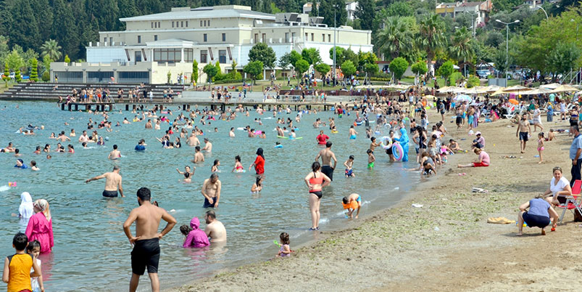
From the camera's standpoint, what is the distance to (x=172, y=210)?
1921cm

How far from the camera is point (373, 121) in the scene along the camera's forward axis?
5448cm

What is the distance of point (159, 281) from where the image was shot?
1216cm

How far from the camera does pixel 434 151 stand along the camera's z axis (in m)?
25.9

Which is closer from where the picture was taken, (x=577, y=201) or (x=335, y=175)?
(x=577, y=201)

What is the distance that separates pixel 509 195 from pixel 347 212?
4.15m

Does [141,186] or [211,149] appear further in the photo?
[211,149]

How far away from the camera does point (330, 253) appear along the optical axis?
41.6ft

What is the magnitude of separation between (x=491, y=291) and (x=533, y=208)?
369 cm

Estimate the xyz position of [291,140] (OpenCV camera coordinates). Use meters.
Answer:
(0.00, -0.31, 40.25)

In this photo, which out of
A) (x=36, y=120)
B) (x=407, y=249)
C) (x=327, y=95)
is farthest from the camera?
(x=327, y=95)

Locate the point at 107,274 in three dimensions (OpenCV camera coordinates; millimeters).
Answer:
(-3332, 2325, 12813)

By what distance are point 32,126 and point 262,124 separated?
16.4m

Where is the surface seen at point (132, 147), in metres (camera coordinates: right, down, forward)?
(-8.53, 0.06, 37.84)

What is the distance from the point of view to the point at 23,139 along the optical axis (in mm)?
43422

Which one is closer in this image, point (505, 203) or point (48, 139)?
point (505, 203)

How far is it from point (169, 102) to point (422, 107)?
30.8m

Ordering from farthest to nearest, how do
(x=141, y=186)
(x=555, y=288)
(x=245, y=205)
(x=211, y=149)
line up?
(x=211, y=149) > (x=141, y=186) > (x=245, y=205) > (x=555, y=288)

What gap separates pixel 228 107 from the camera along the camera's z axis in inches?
2752

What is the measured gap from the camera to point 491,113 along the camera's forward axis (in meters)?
45.9

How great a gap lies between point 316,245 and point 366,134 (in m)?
29.4

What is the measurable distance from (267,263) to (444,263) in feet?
10.2

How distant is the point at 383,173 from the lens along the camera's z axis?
1005 inches
